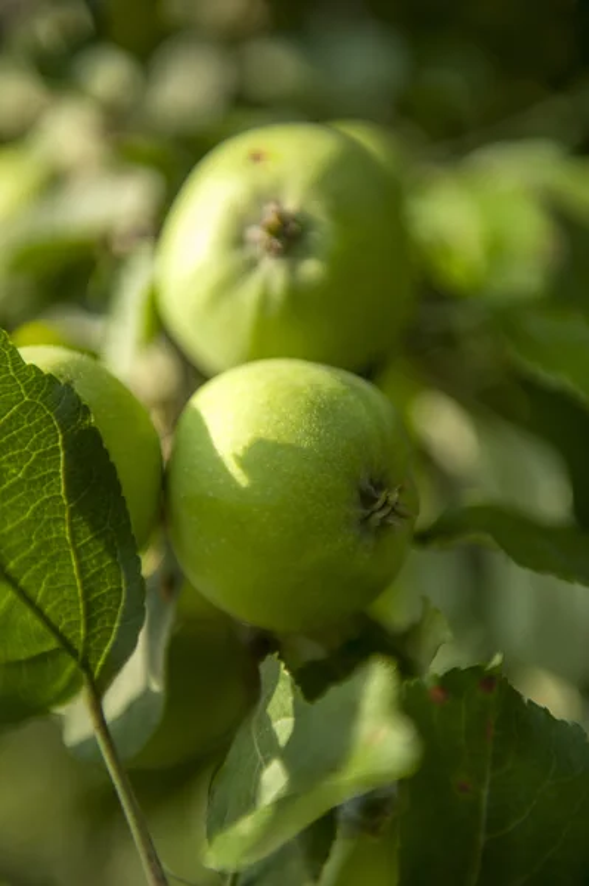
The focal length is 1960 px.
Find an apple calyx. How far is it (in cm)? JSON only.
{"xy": [275, 231], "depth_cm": 46.7}
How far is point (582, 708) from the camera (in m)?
0.609
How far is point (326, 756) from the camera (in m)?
0.377
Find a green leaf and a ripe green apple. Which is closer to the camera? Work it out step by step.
Green leaf: at (306, 761), depth ≈ 38.2 cm
Ripe green apple: at (291, 492), depth ≈ 42.1 cm
Depths: 38.2 < 42.1
Closer to the camera: green leaf
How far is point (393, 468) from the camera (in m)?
0.440
